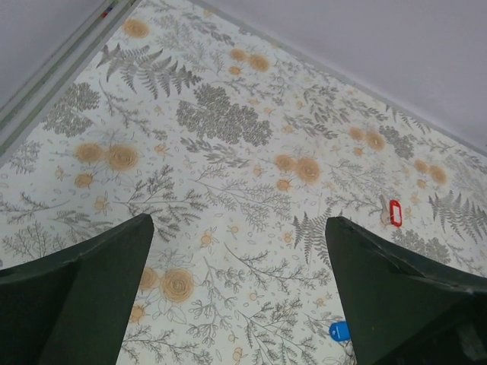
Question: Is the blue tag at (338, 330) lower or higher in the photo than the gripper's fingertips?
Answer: lower

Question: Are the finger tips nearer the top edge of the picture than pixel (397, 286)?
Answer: yes

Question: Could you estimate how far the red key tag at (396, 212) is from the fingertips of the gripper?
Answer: approximately 435 millimeters

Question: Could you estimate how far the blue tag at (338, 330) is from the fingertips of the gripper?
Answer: approximately 321 millimeters

